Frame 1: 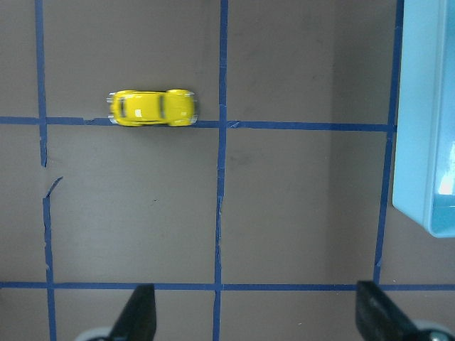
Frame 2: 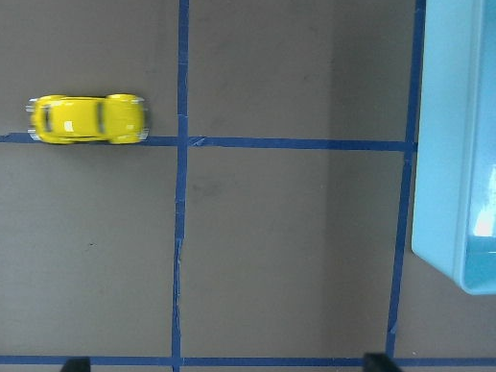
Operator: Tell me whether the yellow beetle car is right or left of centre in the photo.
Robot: Left
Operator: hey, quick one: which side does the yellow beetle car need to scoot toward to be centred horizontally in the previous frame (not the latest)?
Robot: Right
